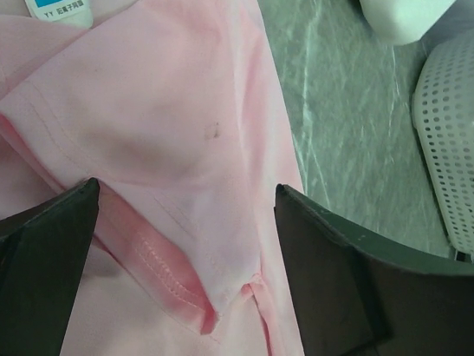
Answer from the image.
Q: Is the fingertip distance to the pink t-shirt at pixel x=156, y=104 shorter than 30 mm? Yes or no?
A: No
